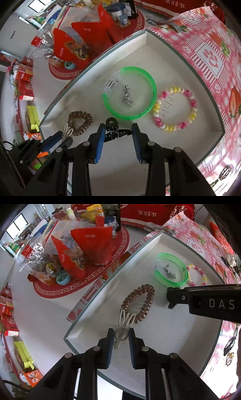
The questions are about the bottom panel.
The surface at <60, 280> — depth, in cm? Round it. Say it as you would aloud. Thirty-six centimetres.
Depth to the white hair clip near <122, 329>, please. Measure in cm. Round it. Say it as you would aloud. Thirteen centimetres.
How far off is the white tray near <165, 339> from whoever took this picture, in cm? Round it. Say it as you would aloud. Thirteen centimetres.
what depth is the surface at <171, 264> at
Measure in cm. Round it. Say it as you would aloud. Sixteen centimetres.
